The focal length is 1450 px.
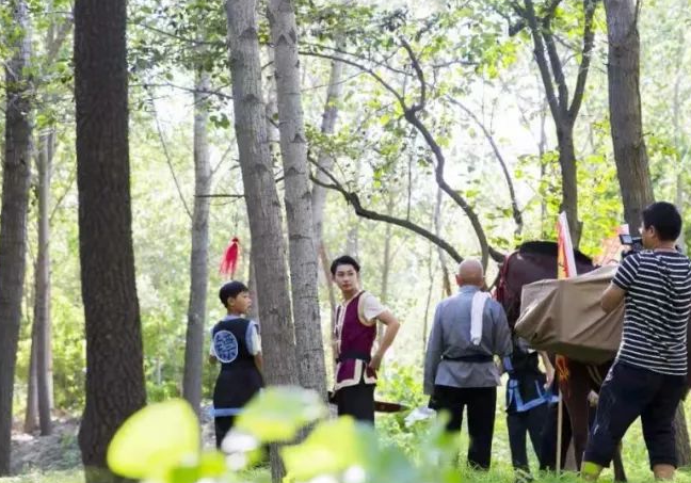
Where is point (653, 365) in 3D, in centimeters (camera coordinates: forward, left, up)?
(889, -191, -77)

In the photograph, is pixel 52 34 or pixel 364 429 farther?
pixel 52 34

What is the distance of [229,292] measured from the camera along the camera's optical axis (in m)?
12.2

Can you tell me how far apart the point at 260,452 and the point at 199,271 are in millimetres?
20150

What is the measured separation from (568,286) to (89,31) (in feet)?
13.5

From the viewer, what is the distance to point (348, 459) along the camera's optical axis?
8.82ft

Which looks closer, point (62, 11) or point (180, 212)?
point (62, 11)

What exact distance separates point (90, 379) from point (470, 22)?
426 inches

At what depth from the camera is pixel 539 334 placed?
9614mm

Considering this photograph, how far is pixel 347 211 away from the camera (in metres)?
54.2

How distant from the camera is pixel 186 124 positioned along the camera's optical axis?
43812 mm

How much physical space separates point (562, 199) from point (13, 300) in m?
7.12

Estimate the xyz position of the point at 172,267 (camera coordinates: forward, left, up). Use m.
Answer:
(56.46, 6.71, -1.00)

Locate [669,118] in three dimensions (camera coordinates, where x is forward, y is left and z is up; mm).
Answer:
(48796, -10966, 4162)

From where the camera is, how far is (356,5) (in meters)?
16.5

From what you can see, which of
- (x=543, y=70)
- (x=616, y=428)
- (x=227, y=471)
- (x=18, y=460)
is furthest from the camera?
(x=18, y=460)

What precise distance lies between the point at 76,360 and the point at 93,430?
37.5 metres

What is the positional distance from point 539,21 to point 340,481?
13.5 meters

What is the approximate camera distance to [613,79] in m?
12.8

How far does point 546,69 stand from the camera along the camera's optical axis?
623 inches

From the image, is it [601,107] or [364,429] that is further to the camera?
[601,107]

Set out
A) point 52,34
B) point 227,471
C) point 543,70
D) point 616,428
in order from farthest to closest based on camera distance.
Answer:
1. point 52,34
2. point 543,70
3. point 616,428
4. point 227,471

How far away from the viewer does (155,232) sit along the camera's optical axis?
5560 centimetres
